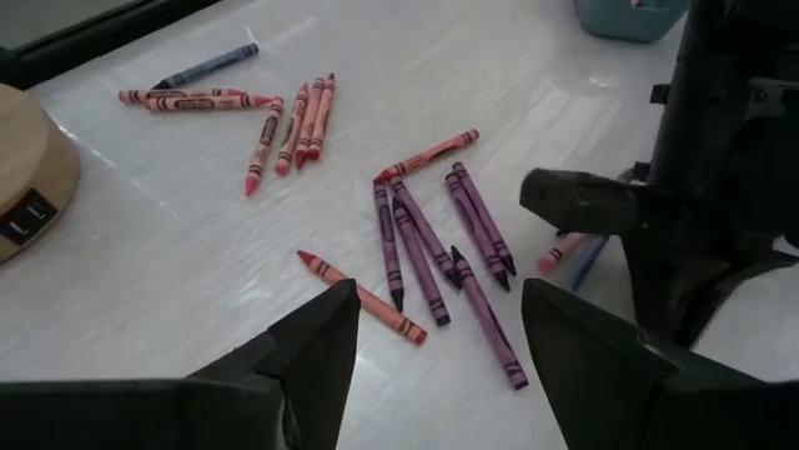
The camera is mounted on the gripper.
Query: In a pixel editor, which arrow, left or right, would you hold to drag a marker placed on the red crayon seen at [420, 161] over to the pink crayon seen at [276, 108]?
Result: left
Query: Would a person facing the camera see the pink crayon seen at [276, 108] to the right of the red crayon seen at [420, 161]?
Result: yes
